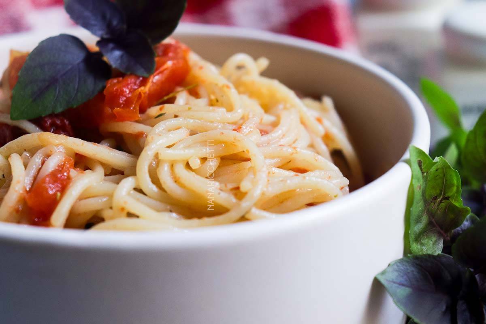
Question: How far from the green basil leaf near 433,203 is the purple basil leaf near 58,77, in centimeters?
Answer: 9.5 cm

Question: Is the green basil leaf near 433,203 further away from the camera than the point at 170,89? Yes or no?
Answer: No

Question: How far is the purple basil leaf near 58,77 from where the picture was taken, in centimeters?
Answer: 20.1 cm

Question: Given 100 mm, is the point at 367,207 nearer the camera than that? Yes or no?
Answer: No

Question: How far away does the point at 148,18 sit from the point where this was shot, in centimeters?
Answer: 22.0 cm

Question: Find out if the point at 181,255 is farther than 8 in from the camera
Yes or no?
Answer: No

